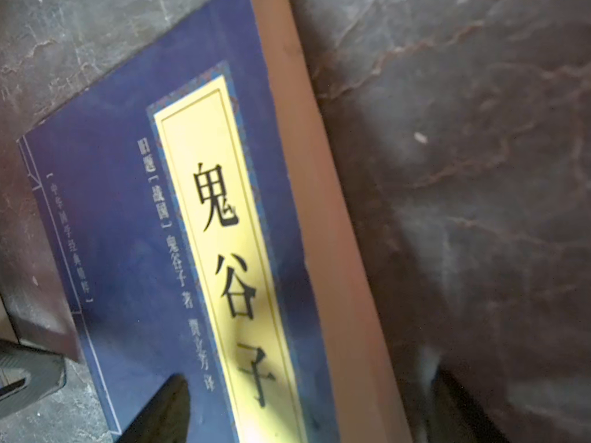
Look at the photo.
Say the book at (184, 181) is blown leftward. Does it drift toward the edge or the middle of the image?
The edge.
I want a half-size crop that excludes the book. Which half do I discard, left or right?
Left.
